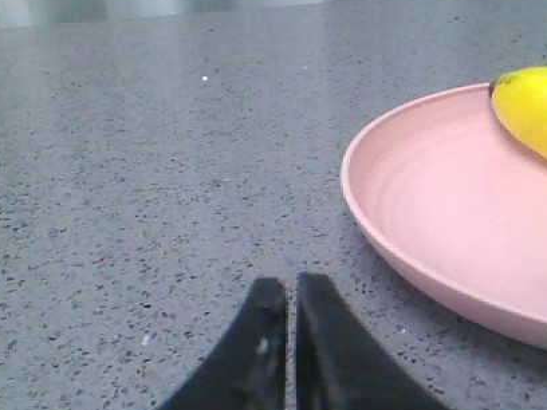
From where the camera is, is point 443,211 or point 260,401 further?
point 443,211

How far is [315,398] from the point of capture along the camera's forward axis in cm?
8.4

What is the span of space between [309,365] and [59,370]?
0.155 metres

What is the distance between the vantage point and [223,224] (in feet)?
0.979

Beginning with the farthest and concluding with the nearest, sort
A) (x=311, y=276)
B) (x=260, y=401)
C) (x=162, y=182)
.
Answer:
(x=162, y=182), (x=311, y=276), (x=260, y=401)

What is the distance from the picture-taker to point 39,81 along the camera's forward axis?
0.493 meters

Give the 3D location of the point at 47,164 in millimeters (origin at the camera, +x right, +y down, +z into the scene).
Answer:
(-124, -23, 366)

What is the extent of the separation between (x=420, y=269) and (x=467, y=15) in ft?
1.456

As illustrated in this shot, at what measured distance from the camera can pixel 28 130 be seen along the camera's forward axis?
41.0cm

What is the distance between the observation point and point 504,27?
55.2 centimetres

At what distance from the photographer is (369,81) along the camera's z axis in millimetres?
459

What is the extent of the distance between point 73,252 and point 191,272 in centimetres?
5.6

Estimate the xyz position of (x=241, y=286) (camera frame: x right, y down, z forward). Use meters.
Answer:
(-0.012, 0.031, 0.258)

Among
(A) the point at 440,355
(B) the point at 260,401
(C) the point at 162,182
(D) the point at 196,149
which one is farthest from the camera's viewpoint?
(D) the point at 196,149

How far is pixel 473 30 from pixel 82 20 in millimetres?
383

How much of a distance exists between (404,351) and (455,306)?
2.3 centimetres

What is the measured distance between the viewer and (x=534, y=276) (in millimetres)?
248

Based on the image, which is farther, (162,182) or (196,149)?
(196,149)

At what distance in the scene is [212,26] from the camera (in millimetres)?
613

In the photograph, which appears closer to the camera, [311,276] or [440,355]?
[311,276]

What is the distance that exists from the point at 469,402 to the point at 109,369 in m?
0.115

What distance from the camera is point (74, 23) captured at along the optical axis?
64.7cm

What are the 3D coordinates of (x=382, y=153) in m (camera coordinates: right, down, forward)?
(0.053, -0.025, 0.315)
